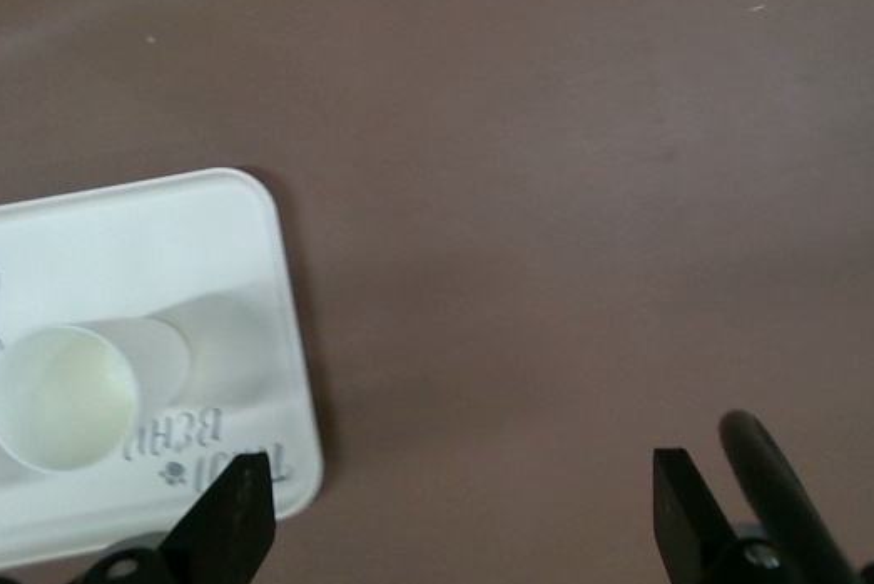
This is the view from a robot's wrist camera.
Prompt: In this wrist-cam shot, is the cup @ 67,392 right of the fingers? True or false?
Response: false

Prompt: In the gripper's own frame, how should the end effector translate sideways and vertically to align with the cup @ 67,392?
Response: Left: 0.241m / down: 0.063m.

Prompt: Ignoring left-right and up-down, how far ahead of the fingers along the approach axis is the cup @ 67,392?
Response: Roughly 0.206m.

